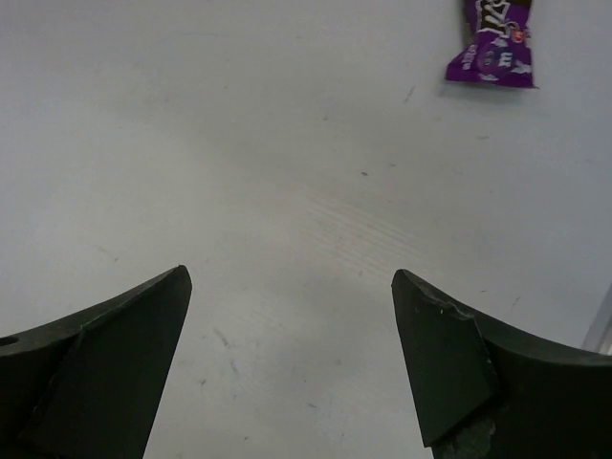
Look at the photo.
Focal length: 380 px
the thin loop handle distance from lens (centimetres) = Thin loop handle not visible.
